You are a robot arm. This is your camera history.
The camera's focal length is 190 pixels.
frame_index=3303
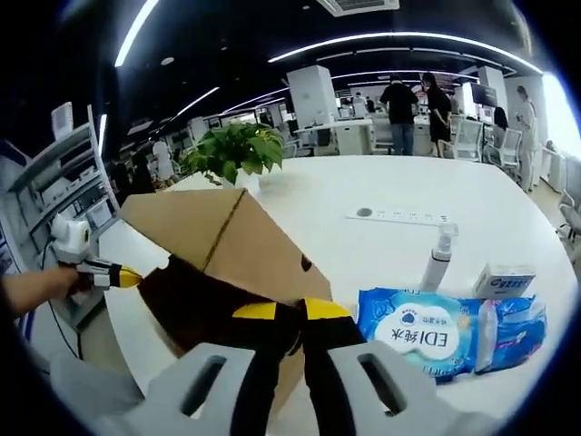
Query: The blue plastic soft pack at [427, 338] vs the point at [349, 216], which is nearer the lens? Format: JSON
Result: {"value": "blue plastic soft pack at [427, 338]"}
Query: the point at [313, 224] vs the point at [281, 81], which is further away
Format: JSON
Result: {"value": "point at [281, 81]"}
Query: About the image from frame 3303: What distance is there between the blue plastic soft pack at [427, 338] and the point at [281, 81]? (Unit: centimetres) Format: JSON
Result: {"value_cm": 634.0}
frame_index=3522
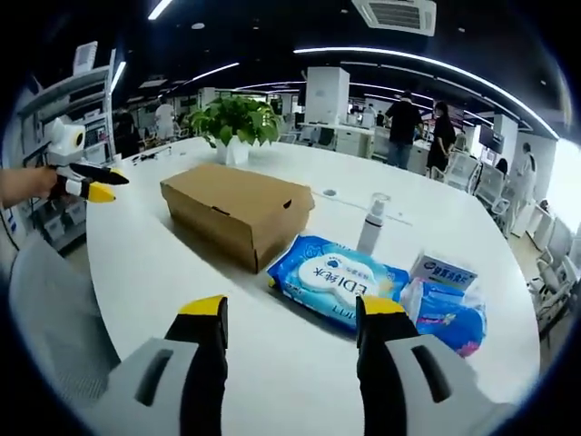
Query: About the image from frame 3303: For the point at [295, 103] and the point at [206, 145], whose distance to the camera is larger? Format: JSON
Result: {"value": "point at [295, 103]"}
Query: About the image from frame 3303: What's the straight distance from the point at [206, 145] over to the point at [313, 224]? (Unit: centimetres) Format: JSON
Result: {"value_cm": 41.0}
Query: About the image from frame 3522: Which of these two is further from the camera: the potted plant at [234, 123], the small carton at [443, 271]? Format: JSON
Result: {"value": "potted plant"}
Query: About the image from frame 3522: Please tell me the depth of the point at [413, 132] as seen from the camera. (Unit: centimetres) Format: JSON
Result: {"value_cm": 204.1}
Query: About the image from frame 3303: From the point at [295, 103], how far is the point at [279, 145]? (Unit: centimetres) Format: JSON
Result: {"value_cm": 515.5}
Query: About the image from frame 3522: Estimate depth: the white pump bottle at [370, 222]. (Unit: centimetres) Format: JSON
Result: {"value_cm": 26.5}
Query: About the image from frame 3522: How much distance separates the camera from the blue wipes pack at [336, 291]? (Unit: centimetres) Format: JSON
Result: {"value_cm": 21.5}
